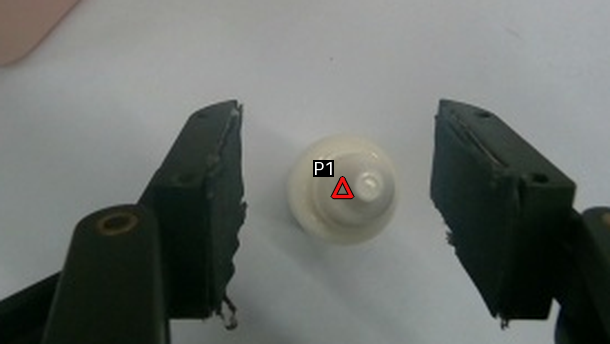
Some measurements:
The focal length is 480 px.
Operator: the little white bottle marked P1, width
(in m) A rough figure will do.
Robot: 0.04m.
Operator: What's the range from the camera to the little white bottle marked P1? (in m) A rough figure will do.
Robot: 0.18m.
